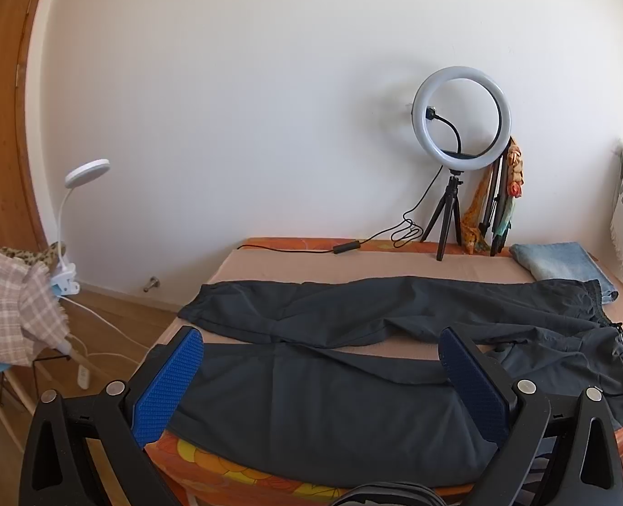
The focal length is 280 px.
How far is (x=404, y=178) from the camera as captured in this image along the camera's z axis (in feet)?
2.223

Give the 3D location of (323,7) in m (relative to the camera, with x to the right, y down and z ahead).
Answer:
(0.023, -0.616, 0.495)

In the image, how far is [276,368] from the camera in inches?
14.40

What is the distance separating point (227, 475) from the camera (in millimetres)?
224

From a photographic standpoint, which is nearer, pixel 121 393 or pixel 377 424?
pixel 121 393

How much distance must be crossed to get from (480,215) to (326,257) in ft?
1.442

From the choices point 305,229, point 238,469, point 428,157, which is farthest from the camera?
point 305,229

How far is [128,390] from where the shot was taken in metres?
0.065

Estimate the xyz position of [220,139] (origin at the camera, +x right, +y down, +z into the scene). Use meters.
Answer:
(-0.260, -0.318, 0.710)

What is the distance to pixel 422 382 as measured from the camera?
32.3 cm

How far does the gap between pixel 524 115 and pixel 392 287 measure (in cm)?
60.6

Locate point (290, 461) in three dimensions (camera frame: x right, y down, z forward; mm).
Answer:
(-24, 225, 238)

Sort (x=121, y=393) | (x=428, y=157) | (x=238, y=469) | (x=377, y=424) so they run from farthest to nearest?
(x=428, y=157)
(x=377, y=424)
(x=238, y=469)
(x=121, y=393)

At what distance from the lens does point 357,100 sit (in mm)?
609

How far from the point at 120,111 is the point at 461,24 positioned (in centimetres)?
107.9

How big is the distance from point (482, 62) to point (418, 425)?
79.2 cm

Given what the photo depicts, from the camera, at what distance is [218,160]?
29.16 inches

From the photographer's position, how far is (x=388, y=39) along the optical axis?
0.516 metres

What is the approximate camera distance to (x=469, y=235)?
0.648m

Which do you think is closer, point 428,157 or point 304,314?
point 304,314

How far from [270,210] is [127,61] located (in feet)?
2.437

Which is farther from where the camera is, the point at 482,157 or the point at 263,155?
the point at 263,155

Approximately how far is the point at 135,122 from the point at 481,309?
1086 mm
